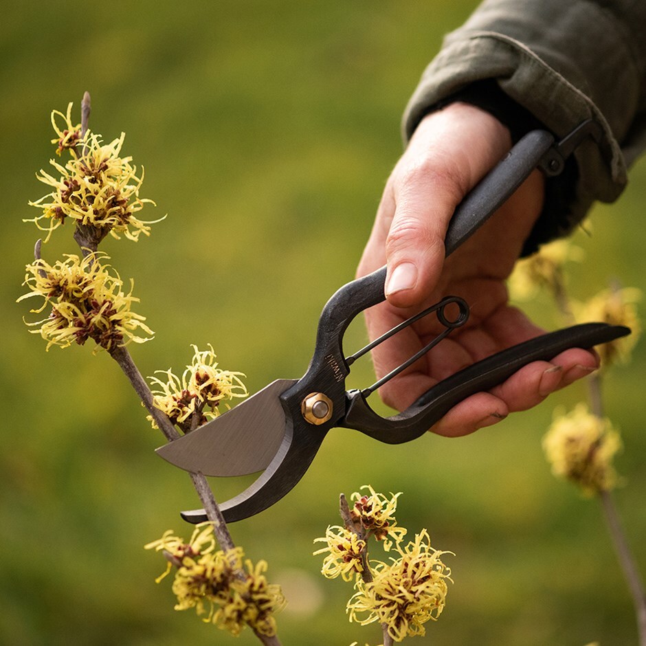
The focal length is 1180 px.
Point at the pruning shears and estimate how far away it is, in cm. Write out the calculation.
Location: (321, 388)
Edge pixels: (184, 515), (600, 134)
Size in the image = sqrt((600 - 184)^2 + (515 - 134)^2) = 564 px
Actual size ≈ 18.9 cm
Distance from the camera = focal length * actual size / size in the image = 1180 * 18.9 / 564 = 39.5 cm
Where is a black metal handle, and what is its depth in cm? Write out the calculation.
Location: (472, 383)
Edge pixels: (344, 426), (625, 327)
Size in the image = sqrt((625 - 344)^2 + (426 - 327)^2) = 298 px
Actual size ≈ 10.8 cm
Distance from the camera = focal length * actual size / size in the image = 1180 * 10.8 / 298 = 42.8 cm
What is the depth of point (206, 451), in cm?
36.0
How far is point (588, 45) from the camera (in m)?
0.486
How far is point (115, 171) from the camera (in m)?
0.346
